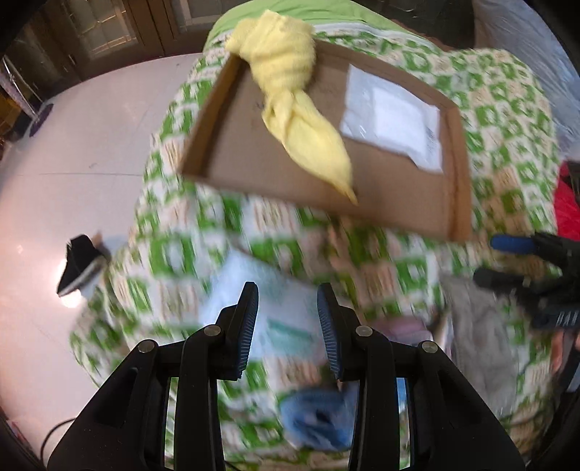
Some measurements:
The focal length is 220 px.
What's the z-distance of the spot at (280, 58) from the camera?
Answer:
The depth is 16.3cm.
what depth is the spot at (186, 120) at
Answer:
21.4cm or so.
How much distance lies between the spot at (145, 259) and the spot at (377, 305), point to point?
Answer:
Roughly 23.6cm in a straight line.
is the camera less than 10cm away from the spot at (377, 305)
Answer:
No.
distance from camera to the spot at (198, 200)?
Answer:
19.8cm or so.
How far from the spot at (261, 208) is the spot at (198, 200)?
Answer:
It's about 6.1cm.
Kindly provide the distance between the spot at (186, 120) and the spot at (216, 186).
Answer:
Just about 10.0cm.
